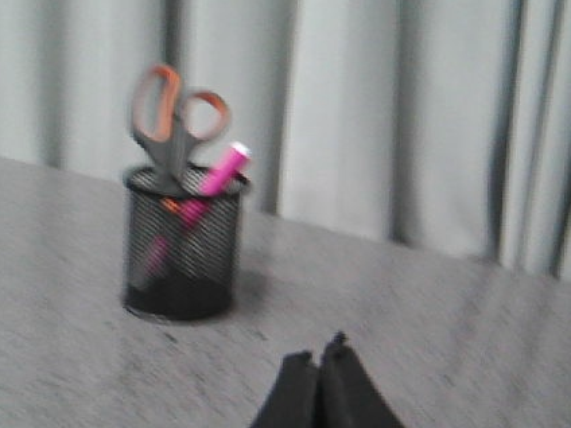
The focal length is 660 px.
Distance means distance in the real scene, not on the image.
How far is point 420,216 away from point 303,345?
30.6cm

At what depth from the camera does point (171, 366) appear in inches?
16.07

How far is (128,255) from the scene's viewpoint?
0.48 metres

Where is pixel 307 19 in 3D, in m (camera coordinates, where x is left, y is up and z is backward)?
(-0.023, 0.199, -0.677)

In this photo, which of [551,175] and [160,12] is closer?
[551,175]

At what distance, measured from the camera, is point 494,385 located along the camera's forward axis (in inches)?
16.64

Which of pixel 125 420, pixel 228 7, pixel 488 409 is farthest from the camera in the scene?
pixel 228 7

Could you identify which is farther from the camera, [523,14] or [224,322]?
[523,14]

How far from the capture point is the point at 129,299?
0.48 m

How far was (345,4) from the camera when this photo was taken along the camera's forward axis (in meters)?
0.64

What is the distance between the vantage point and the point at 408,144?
695mm

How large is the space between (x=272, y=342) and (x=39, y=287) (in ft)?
0.60

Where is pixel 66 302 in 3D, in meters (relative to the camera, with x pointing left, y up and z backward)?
(0.156, -0.063, -0.482)

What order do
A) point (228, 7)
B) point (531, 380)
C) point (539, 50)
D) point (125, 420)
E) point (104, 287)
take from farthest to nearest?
point (228, 7) > point (539, 50) > point (104, 287) > point (531, 380) > point (125, 420)

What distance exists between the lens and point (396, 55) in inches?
26.17

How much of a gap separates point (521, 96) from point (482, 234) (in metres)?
0.15

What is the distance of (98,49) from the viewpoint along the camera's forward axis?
0.80 metres

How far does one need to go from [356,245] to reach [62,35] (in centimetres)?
45.8

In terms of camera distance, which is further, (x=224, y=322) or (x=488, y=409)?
(x=224, y=322)

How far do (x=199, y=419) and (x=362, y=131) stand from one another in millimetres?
394

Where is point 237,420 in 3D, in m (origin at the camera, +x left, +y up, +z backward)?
(0.026, -0.112, -0.359)

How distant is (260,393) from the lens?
0.39 metres

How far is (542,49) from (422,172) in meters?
0.17
